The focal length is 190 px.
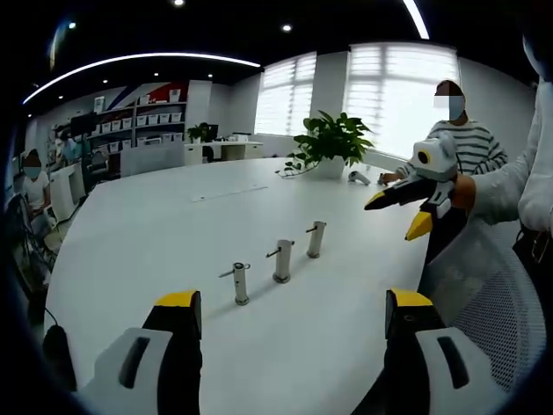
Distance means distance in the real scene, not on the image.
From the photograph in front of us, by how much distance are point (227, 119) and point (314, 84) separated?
11.106 ft

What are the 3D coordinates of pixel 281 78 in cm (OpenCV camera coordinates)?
(6.2, -284.7, 339.8)

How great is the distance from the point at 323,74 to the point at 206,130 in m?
2.392

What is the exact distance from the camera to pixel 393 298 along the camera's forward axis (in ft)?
0.285

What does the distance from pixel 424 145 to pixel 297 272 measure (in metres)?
0.297

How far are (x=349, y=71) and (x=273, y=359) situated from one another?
3.321 metres

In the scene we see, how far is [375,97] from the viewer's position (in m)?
2.036

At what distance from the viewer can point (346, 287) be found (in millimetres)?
254

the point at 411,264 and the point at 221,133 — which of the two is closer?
the point at 411,264

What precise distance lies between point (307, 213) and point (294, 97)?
355.3 cm

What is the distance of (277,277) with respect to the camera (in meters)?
0.263

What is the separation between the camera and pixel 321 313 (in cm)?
21.1

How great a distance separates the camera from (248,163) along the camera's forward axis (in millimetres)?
1154

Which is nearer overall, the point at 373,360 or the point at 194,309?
the point at 194,309

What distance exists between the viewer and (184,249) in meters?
0.315

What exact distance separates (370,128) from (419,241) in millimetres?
2411

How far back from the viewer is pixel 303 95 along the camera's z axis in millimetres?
3069

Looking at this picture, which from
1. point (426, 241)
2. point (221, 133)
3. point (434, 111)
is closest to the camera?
point (426, 241)

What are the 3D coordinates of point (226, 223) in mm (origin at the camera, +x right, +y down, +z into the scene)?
(-117, 37, 423)

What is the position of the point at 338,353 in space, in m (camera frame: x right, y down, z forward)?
(0.066, 0.164, 0.152)

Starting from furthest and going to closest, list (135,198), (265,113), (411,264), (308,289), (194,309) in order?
1. (265,113)
2. (135,198)
3. (411,264)
4. (308,289)
5. (194,309)

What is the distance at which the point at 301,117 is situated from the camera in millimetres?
3227

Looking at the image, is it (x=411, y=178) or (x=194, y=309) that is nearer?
(x=194, y=309)
